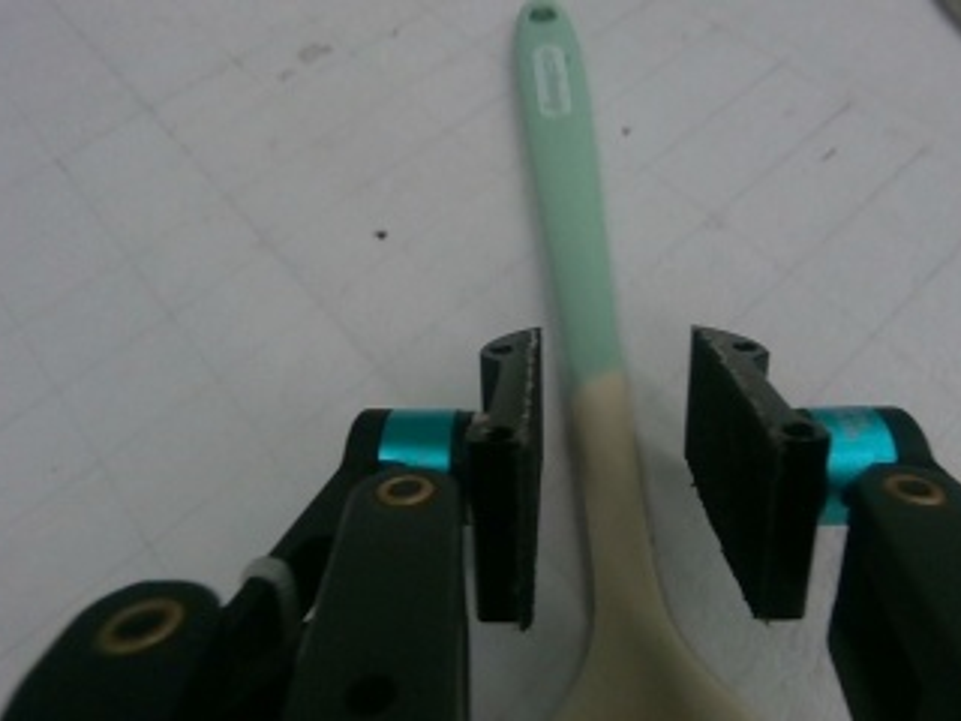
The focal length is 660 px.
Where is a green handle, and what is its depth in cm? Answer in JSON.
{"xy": [557, 109], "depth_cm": 15.1}
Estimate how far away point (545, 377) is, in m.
0.120
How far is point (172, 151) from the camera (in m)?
0.150
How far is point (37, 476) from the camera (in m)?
0.114
